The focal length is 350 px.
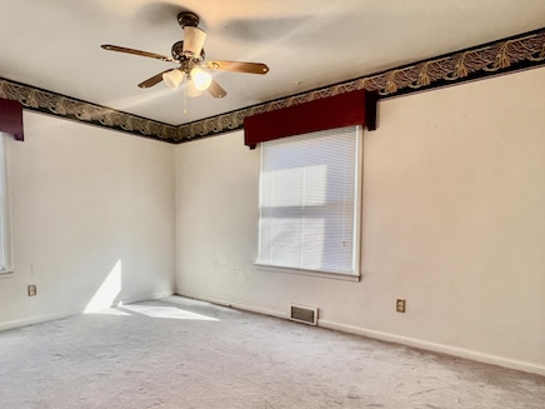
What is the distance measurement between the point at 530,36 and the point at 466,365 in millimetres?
2457

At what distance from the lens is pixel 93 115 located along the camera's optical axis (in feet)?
13.9

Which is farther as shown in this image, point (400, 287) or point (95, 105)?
point (95, 105)

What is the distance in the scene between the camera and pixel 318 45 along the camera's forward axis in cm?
293

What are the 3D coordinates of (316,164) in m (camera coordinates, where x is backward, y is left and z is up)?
(-3.80, -0.46, 0.40)

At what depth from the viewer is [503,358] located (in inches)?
105

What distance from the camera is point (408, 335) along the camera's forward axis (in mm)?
3092

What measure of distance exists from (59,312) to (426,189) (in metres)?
3.99

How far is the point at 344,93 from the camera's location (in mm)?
3544

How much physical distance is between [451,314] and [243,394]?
186 cm

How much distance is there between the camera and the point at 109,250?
432 cm

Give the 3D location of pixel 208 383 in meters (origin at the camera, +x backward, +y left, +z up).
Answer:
(-2.29, 0.44, -1.23)

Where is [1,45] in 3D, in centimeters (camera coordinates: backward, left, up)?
(-287, 213, 123)

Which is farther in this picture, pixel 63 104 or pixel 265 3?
pixel 63 104

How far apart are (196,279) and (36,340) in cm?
216

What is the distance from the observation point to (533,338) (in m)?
2.56

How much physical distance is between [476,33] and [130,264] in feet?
14.1

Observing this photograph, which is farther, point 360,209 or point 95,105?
point 95,105

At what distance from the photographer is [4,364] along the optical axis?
2513mm

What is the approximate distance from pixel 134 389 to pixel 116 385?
144 mm

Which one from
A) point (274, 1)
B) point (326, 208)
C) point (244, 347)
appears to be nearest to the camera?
point (274, 1)

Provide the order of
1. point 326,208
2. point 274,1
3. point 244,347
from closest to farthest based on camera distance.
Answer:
point 274,1
point 244,347
point 326,208

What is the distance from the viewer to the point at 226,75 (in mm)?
3504
